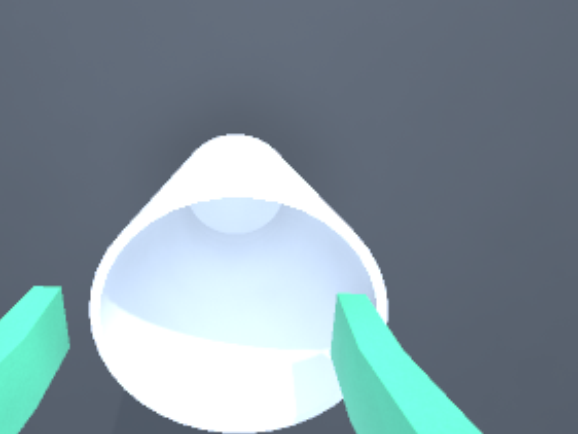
[request] Looking at this photo, what's the depth of the cup located at (231,293)? Use a full sentence.
[reply] In camera coordinates, the cup located at (231,293) has a depth of 18.2 cm.
[request] What's the depth to the surface at (184,153)? Use a full sentence.
[reply] In this image, the depth of the surface at (184,153) is roughly 20.2 cm.
[request] depth from camera for the surface at (140,103)
Use a full sentence.
[reply] The distance from the camera to the surface at (140,103) comes out to 18.8 cm.
[request] Depth to the surface at (441,258), please. Use a full sentence.
[reply] Along the camera's viewing axis, the surface at (441,258) is 25.1 cm out.
[request] Compute the depth of the surface at (576,175) in camera coordinates. Use a full sentence.
[reply] In camera coordinates, the surface at (576,175) has a depth of 23.9 cm.
[request] Tell me if the surface at (441,89) is nearer to the camera than 40 cm. (yes/no)
[reply] yes
